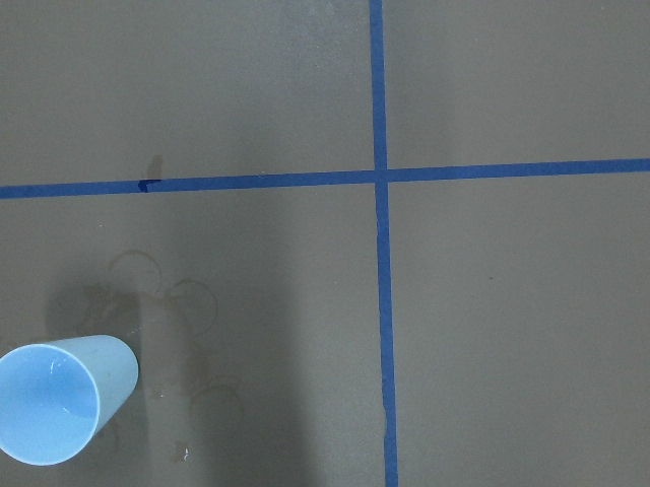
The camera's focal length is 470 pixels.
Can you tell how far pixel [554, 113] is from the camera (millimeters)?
Approximately 363mm.

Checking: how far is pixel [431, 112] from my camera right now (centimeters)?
Estimated at 37cm.

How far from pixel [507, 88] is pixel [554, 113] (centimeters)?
It comes to 4cm.

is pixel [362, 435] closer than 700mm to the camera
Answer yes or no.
Yes.

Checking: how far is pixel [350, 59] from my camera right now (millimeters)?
The camera is 368mm from pixel [350, 59].

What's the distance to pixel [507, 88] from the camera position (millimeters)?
364mm.

